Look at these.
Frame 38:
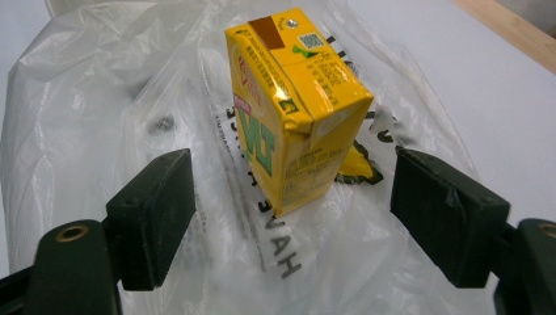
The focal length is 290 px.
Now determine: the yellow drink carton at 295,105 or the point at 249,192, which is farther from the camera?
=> The point at 249,192 lies farther out.
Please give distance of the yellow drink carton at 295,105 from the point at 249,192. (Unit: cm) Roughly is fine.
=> Estimated: 11 cm.
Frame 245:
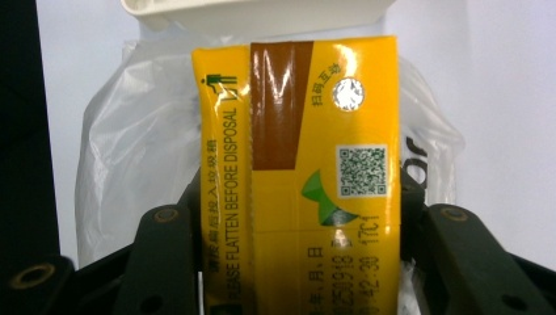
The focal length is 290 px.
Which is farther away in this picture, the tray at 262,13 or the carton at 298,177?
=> The tray is more distant.
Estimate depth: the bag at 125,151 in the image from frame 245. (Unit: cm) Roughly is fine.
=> Its depth is about 17 cm.
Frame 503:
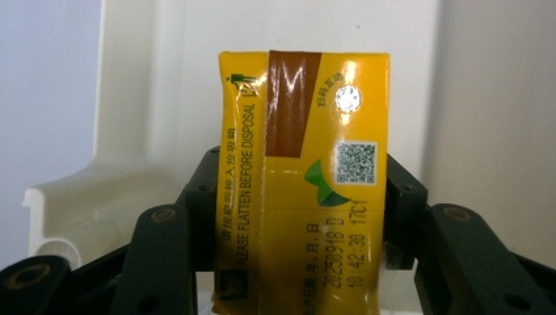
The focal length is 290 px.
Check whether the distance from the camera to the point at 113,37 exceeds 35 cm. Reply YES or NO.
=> NO.
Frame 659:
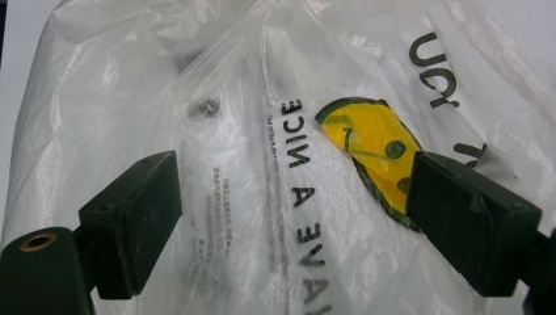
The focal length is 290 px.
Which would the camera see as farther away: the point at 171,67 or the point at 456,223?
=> That would be the point at 171,67.
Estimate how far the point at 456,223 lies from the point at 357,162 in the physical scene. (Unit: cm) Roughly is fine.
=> They're about 11 cm apart.
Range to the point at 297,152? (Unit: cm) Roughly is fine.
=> Close to 18 cm.
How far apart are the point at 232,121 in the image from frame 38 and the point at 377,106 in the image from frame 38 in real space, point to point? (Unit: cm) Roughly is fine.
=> That's roughly 11 cm.
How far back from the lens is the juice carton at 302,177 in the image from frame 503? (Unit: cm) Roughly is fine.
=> Maybe 7 cm.
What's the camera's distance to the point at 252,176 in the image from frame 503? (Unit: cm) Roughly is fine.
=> Maybe 7 cm.
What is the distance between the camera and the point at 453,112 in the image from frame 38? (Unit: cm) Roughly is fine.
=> That's 25 cm.
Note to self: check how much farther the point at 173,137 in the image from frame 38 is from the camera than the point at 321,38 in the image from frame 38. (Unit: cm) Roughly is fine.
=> Looks like 9 cm.
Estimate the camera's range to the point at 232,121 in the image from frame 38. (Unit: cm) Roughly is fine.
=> Roughly 23 cm from the viewpoint.
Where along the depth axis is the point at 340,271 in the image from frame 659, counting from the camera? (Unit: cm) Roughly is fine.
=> Somewhere near 15 cm.
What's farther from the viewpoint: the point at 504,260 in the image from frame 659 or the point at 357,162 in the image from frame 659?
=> The more distant is the point at 357,162 in the image from frame 659.
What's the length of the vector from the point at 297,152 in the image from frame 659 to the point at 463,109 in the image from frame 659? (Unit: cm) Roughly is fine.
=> Roughly 11 cm.
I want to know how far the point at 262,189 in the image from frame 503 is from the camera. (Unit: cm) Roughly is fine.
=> Around 7 cm.
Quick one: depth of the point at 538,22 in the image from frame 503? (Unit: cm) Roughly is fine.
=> 16 cm.
